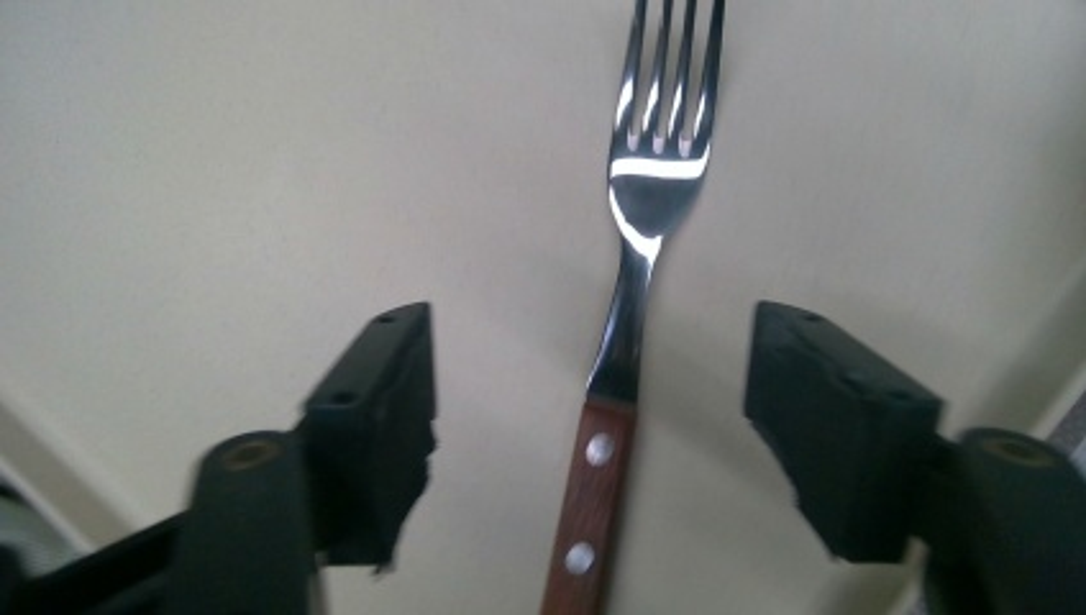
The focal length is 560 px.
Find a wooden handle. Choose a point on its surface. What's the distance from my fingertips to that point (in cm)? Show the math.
Where the fingertips would meet: at (586, 339), depth ≈ 11.2 cm
Wooden handle: at (600, 493), depth ≈ 14.2 cm
Forward = object depth - fingertip depth = 14.2 - 11.2 = 3.0 cm
Right of the fingertips ≈ 0.6 cm
Down from the fingertips ≈ 4.1 cm
Straight-line distance = √(forward² + right² + down²) = √(3.0² + 0.6² + 4.1²) = 5.1 cm
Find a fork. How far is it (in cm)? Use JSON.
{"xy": [656, 160], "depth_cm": 14.5}
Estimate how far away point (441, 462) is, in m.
0.156
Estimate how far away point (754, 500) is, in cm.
13.7
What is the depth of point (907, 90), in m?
0.132
